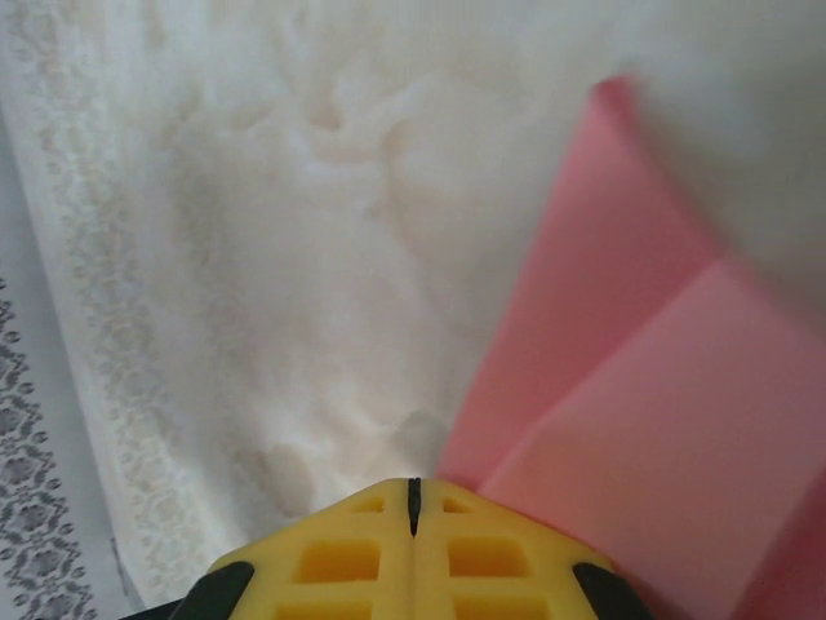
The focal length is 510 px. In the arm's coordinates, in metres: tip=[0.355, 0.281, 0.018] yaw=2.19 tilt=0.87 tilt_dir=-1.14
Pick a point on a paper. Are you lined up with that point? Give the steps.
Paper: pixel (645, 388)
Where the gripper would land if lowered straight down: (444, 491)
Offset right in the picture: about 0.036 m
Offset up in the picture: about 0.036 m
Picture right, in the arm's axes = (cos(yaw), sin(yaw)) = (cos(2.19), sin(2.19)) = (-0.580, 0.814)
Picture up, in the arm's axes = (-sin(yaw), cos(yaw)) = (-0.814, -0.580)
Move = offset right * picture right + offset up * picture up = 0.036 * (-0.580, 0.814) + 0.036 * (-0.814, -0.580) = (-0.050, 0.008) m
Goal = tip + move = (0.355, 0.281) + (-0.050, 0.008) = (0.305, 0.289) m
Distance to move = sqrt((-0.050)^2 + 0.008^2) = 0.051 m
Lined up (within 0.02 m)? 0.051 >= 0.02, so no
